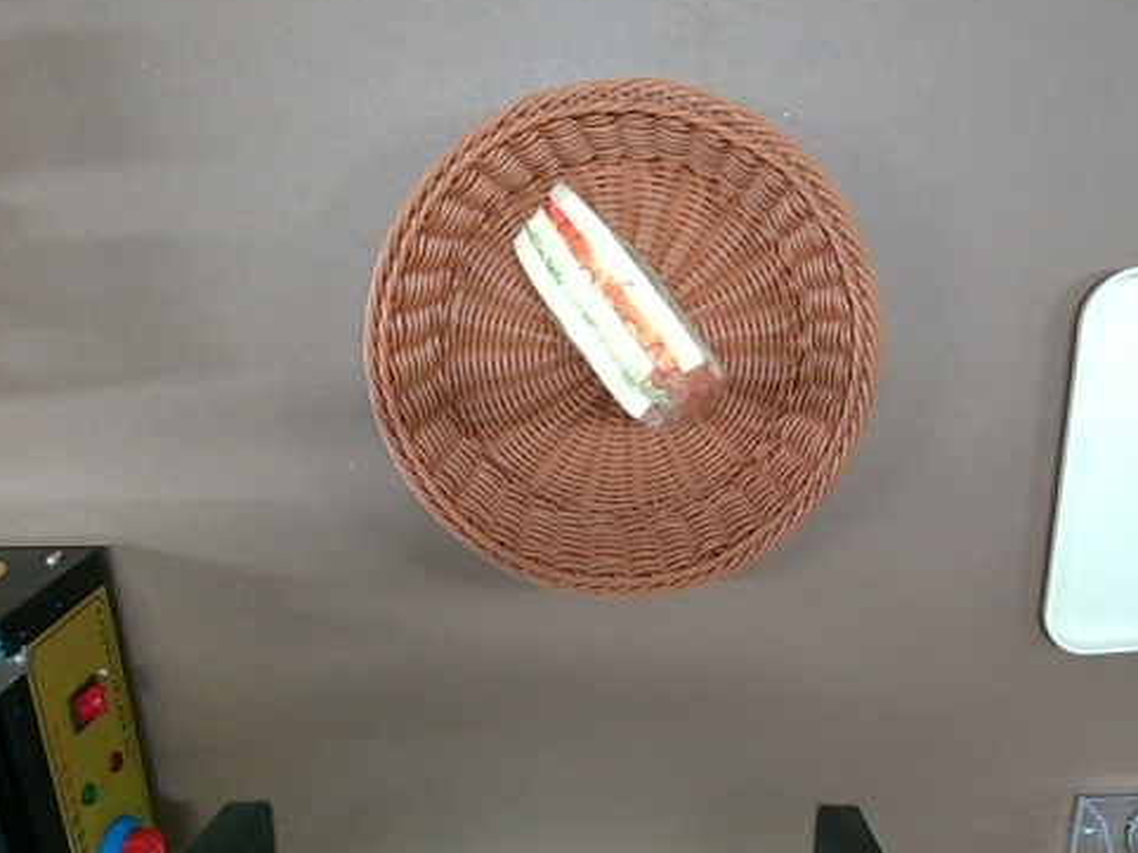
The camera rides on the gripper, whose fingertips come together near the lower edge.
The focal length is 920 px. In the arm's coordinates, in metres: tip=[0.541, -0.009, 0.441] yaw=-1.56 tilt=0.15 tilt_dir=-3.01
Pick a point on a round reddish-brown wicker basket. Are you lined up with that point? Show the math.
Round reddish-brown wicker basket: pixel (506, 435)
Where the gripper would land: (583, 398)
Gap right in the picture ≈ -0.048 m
Gap up in the picture ≈ -0.023 m
Picture right, in the arm's axes = (cos(yaw), sin(yaw)) = (cos(-1.56), sin(-1.56)) = (0.011, -1.000)
Picture up, in the arm's axes = (-sin(yaw), cos(yaw)) = (1.000, 0.011)
Move = gap right × picture right + gap up × picture up = -0.048 × (0.011, -1.000) + (-0.023) × (1.000, 0.011) = (-0.024, 0.048) m
Target = tip + move = (0.541, -0.009) + (-0.024, 0.048) = (0.517, 0.039) m
Length of the move = √((-0.024)² + 0.048²) = 0.054 m
Lined up (within 0.02 m)? 0.054 ≥ 0.02, so no
